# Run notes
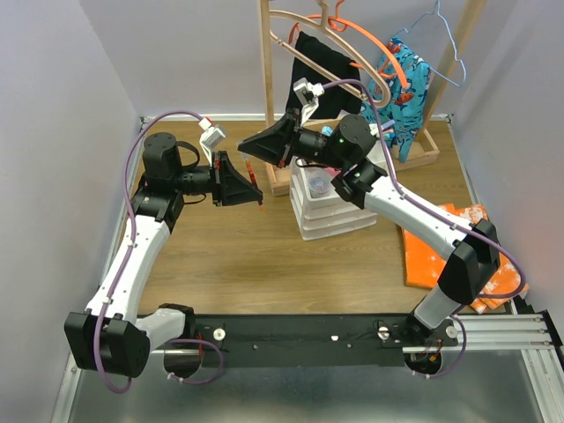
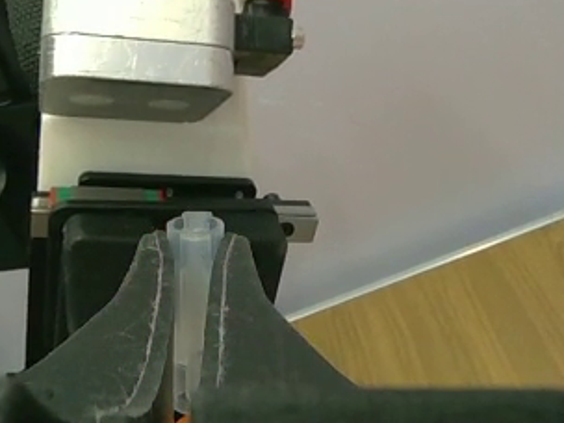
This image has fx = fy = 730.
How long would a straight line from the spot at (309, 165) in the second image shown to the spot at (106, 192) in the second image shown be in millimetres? 520
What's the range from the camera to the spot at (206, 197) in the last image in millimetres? 190
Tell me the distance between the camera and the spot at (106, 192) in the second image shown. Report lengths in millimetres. 181
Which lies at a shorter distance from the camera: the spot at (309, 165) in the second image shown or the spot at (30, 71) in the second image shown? spot at (30, 71) in the second image shown
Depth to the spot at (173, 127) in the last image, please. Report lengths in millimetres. 190
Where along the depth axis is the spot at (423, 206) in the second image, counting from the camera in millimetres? 737
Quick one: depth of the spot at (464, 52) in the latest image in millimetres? 643
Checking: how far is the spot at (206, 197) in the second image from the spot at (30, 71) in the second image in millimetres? 87
